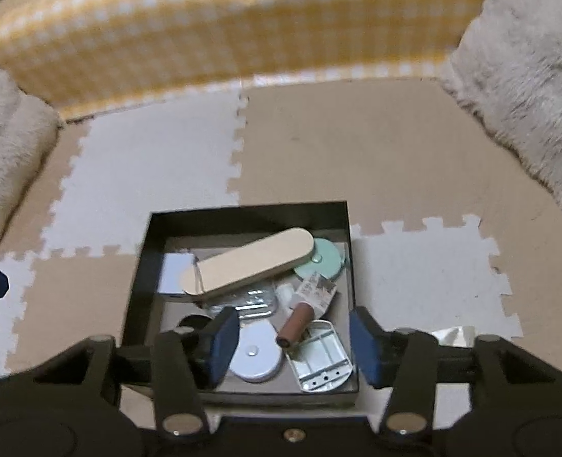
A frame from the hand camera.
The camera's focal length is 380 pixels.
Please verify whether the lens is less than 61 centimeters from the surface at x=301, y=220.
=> Yes
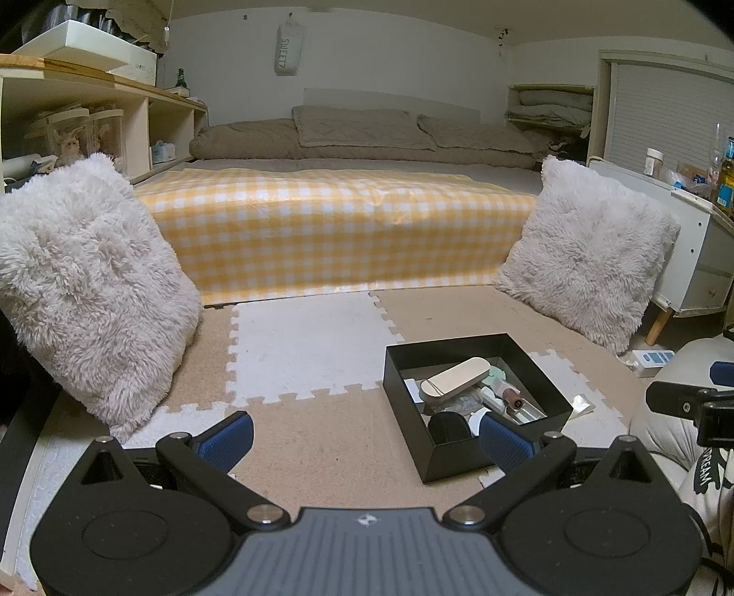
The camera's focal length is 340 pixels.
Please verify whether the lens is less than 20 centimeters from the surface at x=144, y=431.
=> No
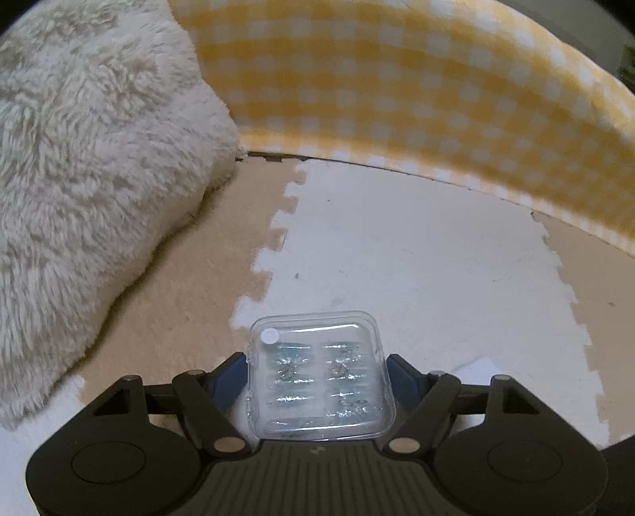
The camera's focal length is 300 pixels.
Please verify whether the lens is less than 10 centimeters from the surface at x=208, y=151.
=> No
